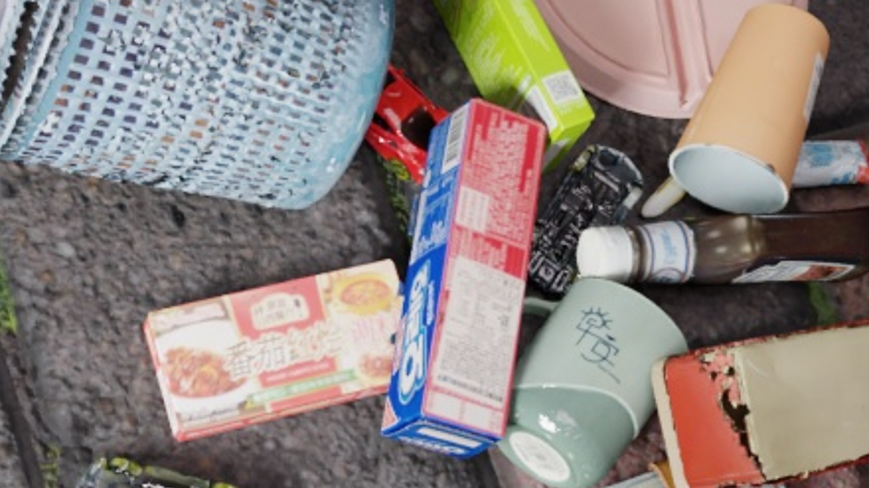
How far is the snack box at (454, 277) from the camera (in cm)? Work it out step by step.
Edges: (492, 103), (440, 453)
True size ≈ 20.8 cm
Size in the image = √((492 - 440)² + (453 - 103)²) = 354 px
Focal length ≈ 1810 px
Distance = focal length × true size / size in the image = 1810 × 20.8 / 354 = 106.4 cm
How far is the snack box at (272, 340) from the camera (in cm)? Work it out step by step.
Edges: (156, 380), (400, 322)
True size ≈ 14.7 cm
Size in the image = √((400 - 156)² + (380 - 322)²) = 251 px
Distance = focal length × true size / size in the image = 1810 × 14.7 / 251 = 106.0 cm
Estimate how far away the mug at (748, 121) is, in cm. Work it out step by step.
Edges: (779, 2), (721, 211)
True size ≈ 13.8 cm
Size in the image = √((779 - 721)² + (211 - 2)²) = 217 px
Distance = focal length × true size / size in the image = 1810 × 13.8 / 217 = 115.1 cm
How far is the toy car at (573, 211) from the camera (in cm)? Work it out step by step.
Edges: (634, 161), (528, 286)
True size ≈ 10.3 cm
Size in the image = √((634 - 528)² + (286 - 161)²) = 164 px
Distance = focal length × true size / size in the image = 1810 × 10.3 / 164 = 113.7 cm
